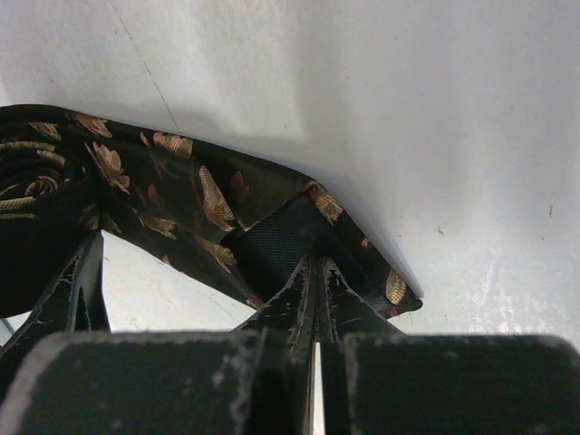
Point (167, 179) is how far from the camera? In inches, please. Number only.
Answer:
6.2
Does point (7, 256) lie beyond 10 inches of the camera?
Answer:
No
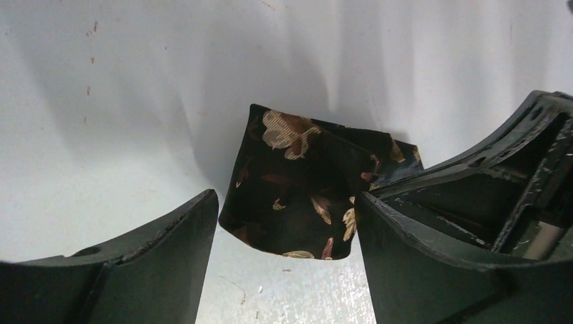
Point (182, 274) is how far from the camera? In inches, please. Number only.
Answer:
4.0
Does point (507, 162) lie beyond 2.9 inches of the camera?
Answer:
Yes
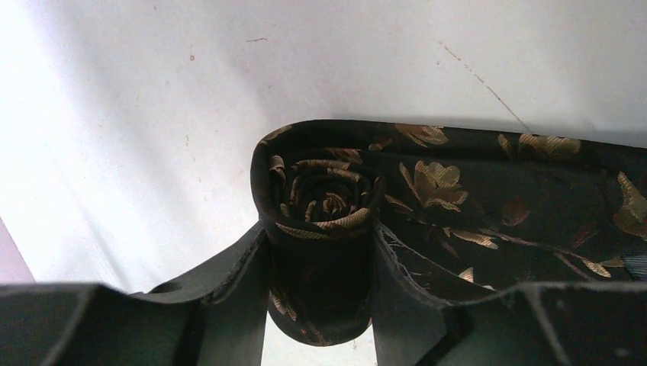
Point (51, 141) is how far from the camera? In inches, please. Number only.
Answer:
14.1
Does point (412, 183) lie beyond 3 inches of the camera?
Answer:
Yes
